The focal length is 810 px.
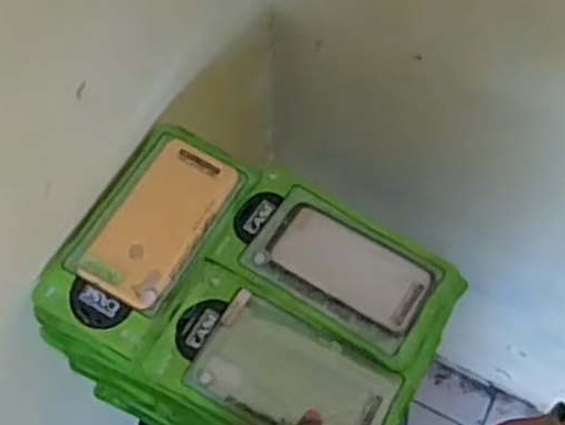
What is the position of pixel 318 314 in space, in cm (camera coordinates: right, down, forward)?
(3.2, 9.0, 71.5)

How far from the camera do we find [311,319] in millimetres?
713

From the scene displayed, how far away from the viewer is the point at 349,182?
3.723 feet

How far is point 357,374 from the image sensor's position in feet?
2.270

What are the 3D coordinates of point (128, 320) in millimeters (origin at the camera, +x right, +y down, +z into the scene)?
(-135, 95, 720)

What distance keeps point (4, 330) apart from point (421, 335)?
14.34 inches

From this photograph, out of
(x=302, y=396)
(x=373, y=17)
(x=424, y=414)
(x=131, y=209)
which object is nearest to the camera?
(x=302, y=396)

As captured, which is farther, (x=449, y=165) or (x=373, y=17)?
(x=449, y=165)

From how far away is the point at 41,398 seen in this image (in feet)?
2.740

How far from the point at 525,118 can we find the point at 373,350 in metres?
0.355

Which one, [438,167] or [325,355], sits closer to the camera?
[325,355]

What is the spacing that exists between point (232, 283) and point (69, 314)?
0.471 ft

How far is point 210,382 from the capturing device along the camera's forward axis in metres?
0.685

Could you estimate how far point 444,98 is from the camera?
928mm

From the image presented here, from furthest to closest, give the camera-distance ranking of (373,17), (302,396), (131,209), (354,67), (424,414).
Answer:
(424,414)
(354,67)
(373,17)
(131,209)
(302,396)

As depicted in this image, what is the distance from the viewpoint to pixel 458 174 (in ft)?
3.379

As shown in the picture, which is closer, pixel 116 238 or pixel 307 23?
pixel 116 238

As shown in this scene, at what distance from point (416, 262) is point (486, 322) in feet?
2.295

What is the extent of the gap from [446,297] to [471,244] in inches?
16.48

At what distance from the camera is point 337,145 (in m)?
1.088

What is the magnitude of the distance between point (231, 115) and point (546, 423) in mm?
565

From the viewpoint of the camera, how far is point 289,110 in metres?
1.092

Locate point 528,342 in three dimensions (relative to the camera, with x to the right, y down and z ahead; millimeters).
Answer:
(410, 218, 1341)
